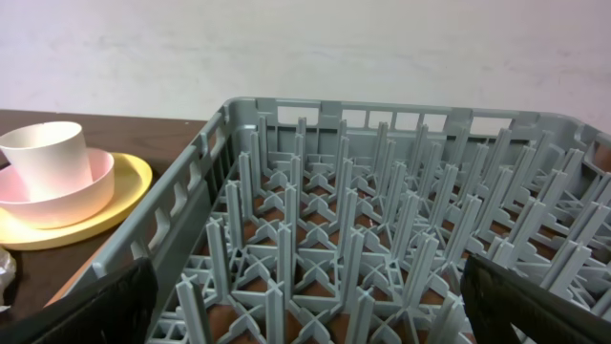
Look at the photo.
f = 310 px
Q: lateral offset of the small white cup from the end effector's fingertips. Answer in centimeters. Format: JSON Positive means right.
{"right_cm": -26.8}
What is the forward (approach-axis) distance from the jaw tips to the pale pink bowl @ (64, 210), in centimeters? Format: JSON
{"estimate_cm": 20.2}
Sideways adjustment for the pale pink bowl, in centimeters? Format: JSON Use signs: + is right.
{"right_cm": -25.1}
